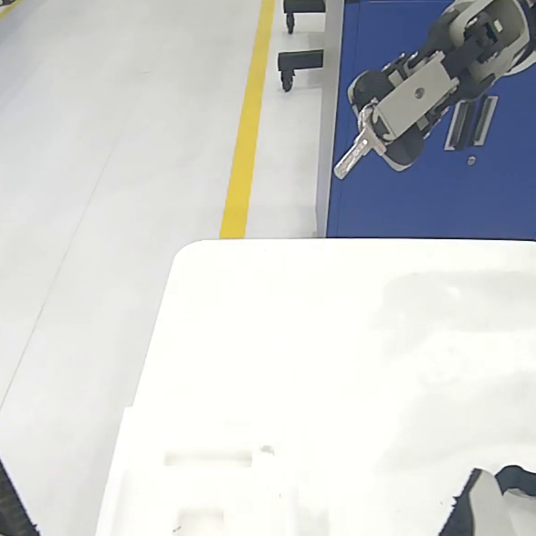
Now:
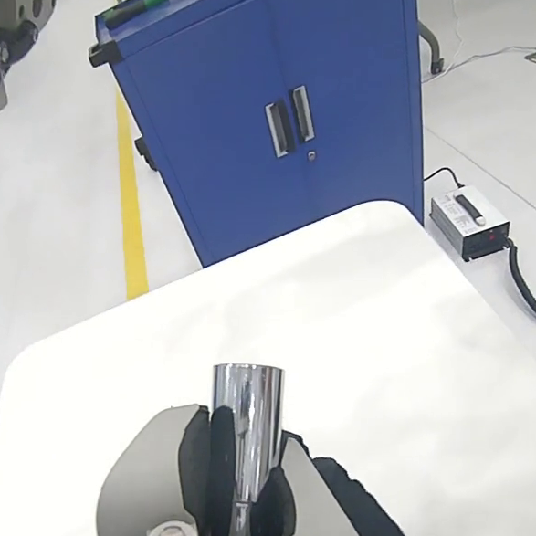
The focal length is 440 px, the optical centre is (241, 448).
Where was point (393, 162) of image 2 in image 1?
[533, 201]
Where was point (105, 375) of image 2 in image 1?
[275, 298]
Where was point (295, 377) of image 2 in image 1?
[446, 366]
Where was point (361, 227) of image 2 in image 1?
[523, 265]
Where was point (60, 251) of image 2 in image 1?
[165, 135]
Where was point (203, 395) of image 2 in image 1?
[365, 350]
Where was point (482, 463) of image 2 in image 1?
out of view
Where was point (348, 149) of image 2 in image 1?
[504, 169]
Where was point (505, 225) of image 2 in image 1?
out of view
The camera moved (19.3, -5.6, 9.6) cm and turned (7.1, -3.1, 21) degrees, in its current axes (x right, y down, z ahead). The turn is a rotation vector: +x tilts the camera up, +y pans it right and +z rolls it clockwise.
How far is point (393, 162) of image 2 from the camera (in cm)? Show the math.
In image 1: (533, 201)
Lens distortion: too large to triangulate
Depth ≈ 107.3 cm
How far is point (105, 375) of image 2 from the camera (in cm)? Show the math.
In image 1: (275, 298)
Lens distortion: small
Corrected for the turn = (275, 298) rotated by (-7.1, 3.1, -21) degrees = (252, 349)
Shift in x = 252 − 105 = 147 px
Pixels from centre = 252 − 241 = 11 px
Depth = (focal length × move right − pixels from centre × move ahead) ÷ shift = (440 × 19.3 − 11 × 9.6) ÷ 147 = (8492 − 105.6) ÷ 147 = 8386.4 ÷ 147 = 57.1 cm
